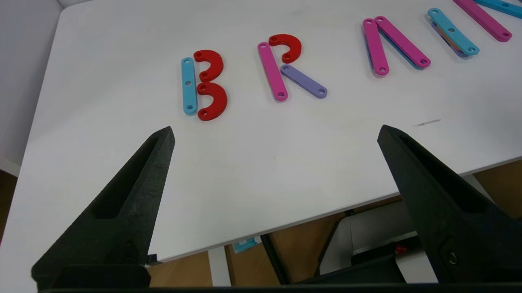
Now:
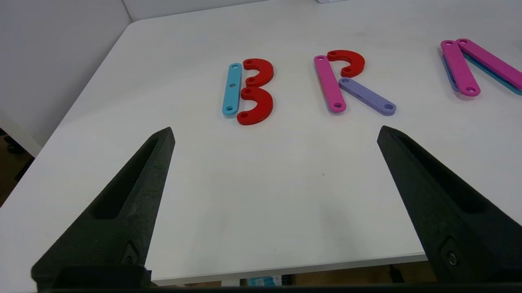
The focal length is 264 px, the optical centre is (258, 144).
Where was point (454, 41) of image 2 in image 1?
[373, 19]
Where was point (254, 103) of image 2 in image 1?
[211, 98]
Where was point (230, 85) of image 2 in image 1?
[186, 83]
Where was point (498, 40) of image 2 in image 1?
[407, 15]
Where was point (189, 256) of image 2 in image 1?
[182, 239]
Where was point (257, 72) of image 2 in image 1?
[209, 65]
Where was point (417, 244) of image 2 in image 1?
[341, 201]
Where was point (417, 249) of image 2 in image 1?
[341, 204]
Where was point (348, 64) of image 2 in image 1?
[288, 49]
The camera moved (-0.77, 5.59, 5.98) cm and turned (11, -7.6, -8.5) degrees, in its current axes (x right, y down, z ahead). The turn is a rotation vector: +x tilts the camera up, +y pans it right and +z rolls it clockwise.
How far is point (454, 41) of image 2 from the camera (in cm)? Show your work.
Same point in image 1: (373, 19)
Lens distortion: small
With the camera's turn undone = (373, 19) rotated by (-11, 7.6, 8.5) degrees = (422, 90)
Disparity in y = 90 - 41 = 49 px
Pixels from centre = 90 - 144 = -54 px
Depth = (focal length * move down - pixels from centre * move ahead) / disparity = (264 * 5.59 - (-54) * 5.98) / 49 = (1475.76 - (-322.92)) / 49 = 1798.68 / 49 = 36.7 cm
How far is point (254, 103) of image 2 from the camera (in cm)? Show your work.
Same point in image 1: (211, 98)
Lens distortion: small
With the camera's turn undone = (211, 98) rotated by (-11, 7.6, 8.5) degrees = (250, 146)
Disparity in y = 146 - 103 = 43 px
Pixels from centre = 146 - 144 = 2 px
Depth = (focal length * move down - pixels from centre * move ahead) / disparity = (264 * 5.59 - 2 * 5.98) / 43 = (1475.76 - 11.96) / 43 = 1463.8 / 43 = 34.0 cm
